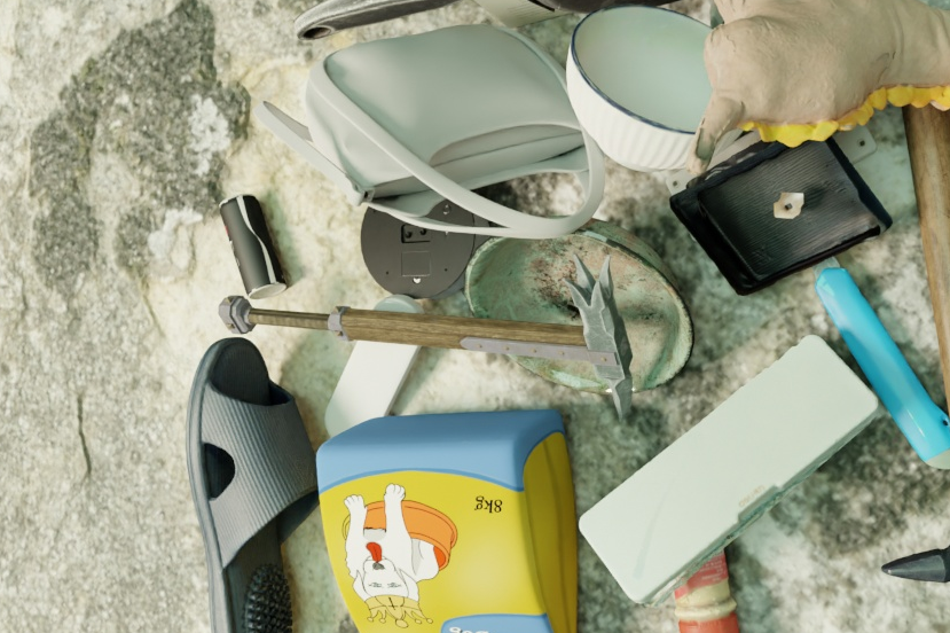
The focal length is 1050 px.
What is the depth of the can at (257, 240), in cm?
84.0
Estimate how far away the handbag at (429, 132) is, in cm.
67.6
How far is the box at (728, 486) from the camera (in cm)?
66.5
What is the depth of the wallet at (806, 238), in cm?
66.9
